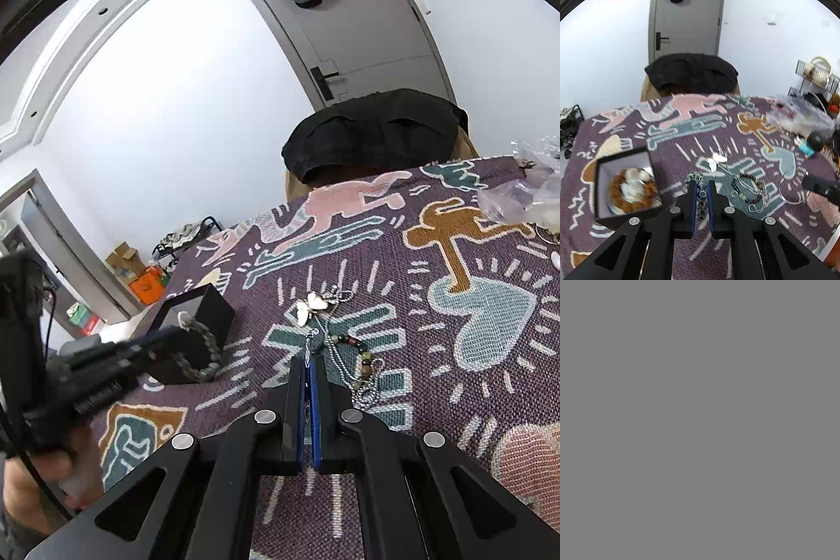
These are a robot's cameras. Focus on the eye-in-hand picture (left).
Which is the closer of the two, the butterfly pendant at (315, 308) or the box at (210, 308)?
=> butterfly pendant
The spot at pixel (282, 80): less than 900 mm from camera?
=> no
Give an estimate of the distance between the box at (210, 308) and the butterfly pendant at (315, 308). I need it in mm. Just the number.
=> 135
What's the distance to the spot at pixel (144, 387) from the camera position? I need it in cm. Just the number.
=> 35.0
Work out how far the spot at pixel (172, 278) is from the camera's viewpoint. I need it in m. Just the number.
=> 0.598
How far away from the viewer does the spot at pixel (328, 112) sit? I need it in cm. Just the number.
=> 61.9
